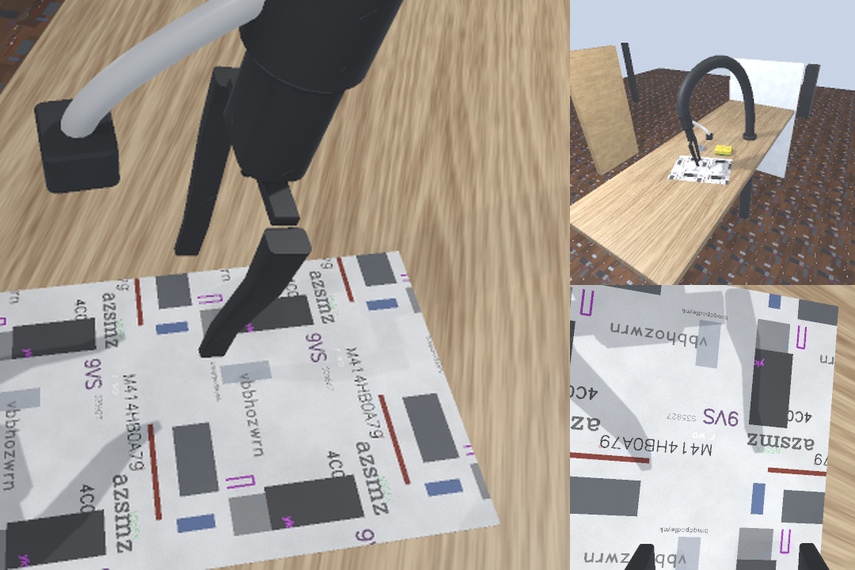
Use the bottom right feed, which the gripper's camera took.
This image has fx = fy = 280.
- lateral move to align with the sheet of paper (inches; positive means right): -1.8
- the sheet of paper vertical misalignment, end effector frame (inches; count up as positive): 1.8
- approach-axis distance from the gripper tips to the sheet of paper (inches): 2.4
